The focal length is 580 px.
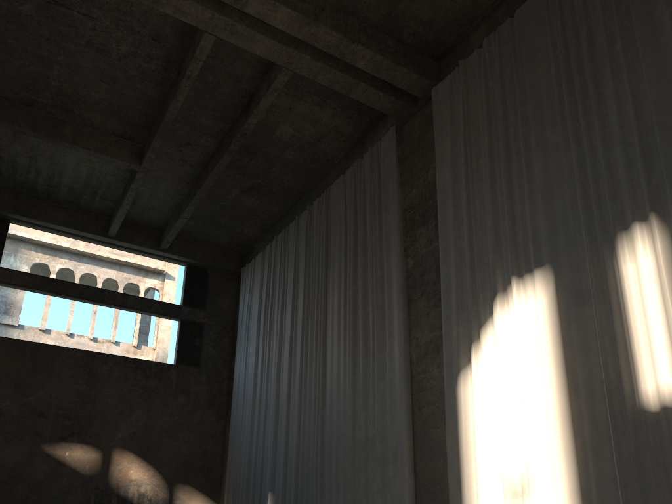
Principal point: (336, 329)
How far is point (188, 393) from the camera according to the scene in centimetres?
1612

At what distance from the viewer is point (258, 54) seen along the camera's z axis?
9.75 metres

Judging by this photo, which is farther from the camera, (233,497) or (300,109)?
(233,497)

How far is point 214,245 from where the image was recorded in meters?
17.4

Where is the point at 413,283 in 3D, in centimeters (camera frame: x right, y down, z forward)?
(134, -81, 994)

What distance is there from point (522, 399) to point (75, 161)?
1166 centimetres

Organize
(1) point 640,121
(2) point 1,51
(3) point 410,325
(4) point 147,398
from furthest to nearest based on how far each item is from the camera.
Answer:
(4) point 147,398 → (2) point 1,51 → (3) point 410,325 → (1) point 640,121

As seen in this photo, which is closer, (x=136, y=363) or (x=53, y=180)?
(x=53, y=180)

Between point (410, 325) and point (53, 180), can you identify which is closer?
point (410, 325)

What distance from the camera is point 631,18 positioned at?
6.95 m

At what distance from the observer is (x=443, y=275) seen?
9.01 m

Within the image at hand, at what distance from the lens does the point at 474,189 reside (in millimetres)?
8768

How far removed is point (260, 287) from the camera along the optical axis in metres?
15.6

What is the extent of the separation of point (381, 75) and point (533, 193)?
160 inches

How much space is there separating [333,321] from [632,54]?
6.87m

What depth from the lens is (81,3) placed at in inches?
375

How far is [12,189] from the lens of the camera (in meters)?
14.8

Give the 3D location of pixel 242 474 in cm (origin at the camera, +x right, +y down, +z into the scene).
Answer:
(-231, 357, 1427)

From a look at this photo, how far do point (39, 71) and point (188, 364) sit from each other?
8.12 m

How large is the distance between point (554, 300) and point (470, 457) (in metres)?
2.38

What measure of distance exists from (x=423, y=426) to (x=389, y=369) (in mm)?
1212

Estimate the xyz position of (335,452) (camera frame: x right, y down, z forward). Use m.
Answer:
(-0.01, 2.28, 10.72)

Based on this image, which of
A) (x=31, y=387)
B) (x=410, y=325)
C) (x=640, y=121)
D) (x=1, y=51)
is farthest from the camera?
(x=31, y=387)
